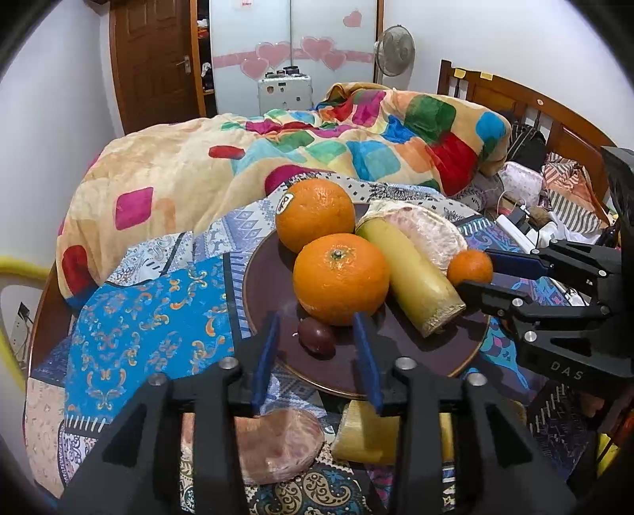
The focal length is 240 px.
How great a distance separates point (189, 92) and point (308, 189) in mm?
2437

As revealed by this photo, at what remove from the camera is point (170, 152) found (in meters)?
0.502

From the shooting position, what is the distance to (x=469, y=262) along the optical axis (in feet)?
0.475

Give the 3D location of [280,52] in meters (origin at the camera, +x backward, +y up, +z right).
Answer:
(-1.363, 1.548, -0.283)

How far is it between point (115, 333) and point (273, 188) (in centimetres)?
29.6

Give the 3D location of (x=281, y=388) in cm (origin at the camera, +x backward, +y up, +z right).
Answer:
(-13.7, -8.4, -2.3)

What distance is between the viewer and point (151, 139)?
1.621 feet

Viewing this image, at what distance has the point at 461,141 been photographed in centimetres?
48.3

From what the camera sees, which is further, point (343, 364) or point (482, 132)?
point (482, 132)

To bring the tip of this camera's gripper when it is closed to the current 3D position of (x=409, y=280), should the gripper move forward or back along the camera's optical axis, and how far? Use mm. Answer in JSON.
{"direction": "forward", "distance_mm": 22}

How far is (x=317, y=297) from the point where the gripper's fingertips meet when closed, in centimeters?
1.5

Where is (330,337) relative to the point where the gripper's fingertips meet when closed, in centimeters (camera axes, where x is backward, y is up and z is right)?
(-1.0, -1.5, 0.8)

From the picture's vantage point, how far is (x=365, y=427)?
0.302ft

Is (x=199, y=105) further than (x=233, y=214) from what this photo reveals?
Yes

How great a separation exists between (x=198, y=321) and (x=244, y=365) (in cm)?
11.5

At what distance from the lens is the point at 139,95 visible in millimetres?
1467

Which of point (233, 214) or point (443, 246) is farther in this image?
point (233, 214)

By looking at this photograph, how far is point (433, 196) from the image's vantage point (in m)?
0.312

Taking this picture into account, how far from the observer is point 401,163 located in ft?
1.602

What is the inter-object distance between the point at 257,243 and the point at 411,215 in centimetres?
20.7

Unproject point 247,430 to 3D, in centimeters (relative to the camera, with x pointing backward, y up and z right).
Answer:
(-10.4, -9.6, -3.8)

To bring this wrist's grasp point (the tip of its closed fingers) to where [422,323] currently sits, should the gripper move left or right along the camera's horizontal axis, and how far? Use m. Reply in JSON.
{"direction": "right", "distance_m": 0.065}

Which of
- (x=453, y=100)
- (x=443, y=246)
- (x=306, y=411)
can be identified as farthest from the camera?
(x=453, y=100)

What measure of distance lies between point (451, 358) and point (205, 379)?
13.8 cm

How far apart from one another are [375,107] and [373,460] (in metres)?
0.864

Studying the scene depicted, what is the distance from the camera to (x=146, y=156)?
1.460 feet

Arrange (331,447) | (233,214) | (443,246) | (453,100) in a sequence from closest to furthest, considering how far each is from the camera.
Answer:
(331,447) → (443,246) → (233,214) → (453,100)
